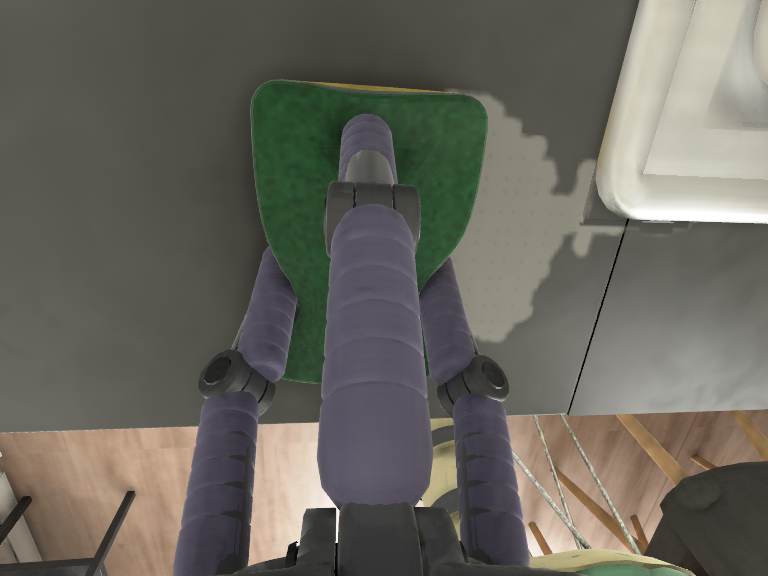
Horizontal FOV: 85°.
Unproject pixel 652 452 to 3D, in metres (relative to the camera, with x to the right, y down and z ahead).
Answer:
(0.701, 0.429, 1.102)

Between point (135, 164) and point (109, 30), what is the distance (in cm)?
3.8

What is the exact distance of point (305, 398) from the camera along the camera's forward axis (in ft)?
0.61

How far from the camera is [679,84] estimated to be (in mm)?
146

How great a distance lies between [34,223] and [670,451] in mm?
1928

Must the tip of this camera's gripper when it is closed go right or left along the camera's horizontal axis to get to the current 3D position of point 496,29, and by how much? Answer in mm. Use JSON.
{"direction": "right", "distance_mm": 43}

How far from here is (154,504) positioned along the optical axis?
53.77 inches

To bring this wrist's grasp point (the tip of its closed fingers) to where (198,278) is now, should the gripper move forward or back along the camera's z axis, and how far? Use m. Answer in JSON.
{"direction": "forward", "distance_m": 0.027}

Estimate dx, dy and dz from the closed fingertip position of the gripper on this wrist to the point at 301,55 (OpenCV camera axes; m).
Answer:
(-0.019, -0.060, 0.001)

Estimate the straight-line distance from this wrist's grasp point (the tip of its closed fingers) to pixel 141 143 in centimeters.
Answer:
7.9

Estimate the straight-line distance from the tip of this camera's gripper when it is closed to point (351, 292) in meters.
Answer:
0.07

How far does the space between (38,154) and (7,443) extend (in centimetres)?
151.9

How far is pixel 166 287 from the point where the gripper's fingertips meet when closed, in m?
0.08

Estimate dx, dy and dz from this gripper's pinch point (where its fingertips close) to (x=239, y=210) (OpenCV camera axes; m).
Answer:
(-0.044, -0.015, 0.019)

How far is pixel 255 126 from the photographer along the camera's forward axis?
4.33 inches

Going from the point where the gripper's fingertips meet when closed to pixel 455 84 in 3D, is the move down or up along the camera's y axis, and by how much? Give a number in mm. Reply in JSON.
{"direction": "up", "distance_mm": 55}

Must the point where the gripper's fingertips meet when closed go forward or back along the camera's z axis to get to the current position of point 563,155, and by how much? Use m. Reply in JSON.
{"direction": "forward", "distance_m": 0.024}

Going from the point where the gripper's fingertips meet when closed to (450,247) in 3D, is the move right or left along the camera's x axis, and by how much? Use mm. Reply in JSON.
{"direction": "right", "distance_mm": 27}

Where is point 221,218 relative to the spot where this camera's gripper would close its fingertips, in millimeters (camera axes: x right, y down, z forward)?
(-51, -12, 19)

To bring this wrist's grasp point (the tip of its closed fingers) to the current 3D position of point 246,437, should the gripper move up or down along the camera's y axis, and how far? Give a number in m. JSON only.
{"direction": "down", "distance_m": 0.048}
